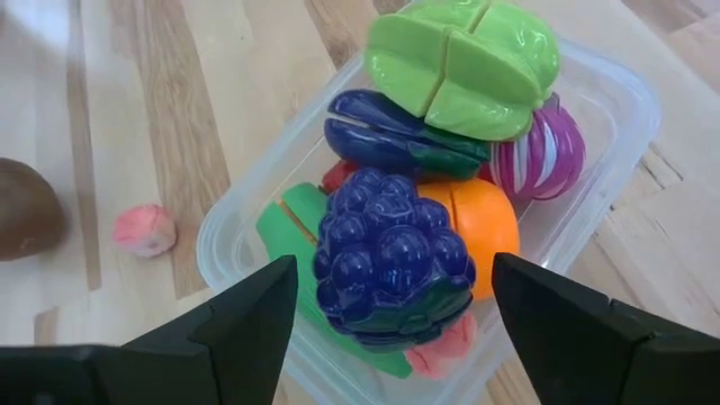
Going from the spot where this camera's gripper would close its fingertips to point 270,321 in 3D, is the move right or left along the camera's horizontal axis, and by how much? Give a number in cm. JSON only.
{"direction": "left", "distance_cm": 3.1}

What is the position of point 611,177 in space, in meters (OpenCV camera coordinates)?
(0.092, -0.010, 0.133)

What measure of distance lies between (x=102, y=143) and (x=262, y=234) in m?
0.178

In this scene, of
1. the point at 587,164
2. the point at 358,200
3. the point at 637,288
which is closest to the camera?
the point at 358,200

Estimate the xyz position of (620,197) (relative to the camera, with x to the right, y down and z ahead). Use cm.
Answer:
(12.9, -0.4, 18.0)

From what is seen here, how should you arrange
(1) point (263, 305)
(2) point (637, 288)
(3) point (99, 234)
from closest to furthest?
(1) point (263, 305)
(2) point (637, 288)
(3) point (99, 234)

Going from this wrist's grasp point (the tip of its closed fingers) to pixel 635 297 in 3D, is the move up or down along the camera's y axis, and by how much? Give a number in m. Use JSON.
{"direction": "down", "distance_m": 0.023}

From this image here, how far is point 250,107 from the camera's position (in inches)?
9.56

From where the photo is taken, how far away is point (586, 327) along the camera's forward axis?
0.068 m

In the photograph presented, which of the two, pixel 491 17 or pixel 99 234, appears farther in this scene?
pixel 99 234

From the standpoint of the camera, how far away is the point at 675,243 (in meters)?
0.168

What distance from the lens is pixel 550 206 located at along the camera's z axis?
18.5cm

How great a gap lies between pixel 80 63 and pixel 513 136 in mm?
335

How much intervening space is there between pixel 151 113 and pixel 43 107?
99 millimetres

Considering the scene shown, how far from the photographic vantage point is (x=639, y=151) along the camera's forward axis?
0.444ft

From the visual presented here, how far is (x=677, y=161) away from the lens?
0.597 ft

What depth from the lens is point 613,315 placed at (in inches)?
2.61

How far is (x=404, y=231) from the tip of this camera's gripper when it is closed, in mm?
17

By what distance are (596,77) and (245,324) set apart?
228mm

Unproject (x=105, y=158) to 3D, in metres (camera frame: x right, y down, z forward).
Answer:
(-0.176, -0.033, 0.249)

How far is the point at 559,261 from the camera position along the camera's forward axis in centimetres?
12.7

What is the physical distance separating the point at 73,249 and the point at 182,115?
0.356ft

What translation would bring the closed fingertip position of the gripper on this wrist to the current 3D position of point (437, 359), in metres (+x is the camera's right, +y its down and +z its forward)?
(0.016, 0.035, 0.017)

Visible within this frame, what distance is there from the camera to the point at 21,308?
0.709 feet

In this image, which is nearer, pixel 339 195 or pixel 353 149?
pixel 339 195

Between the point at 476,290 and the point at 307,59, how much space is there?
0.629ft
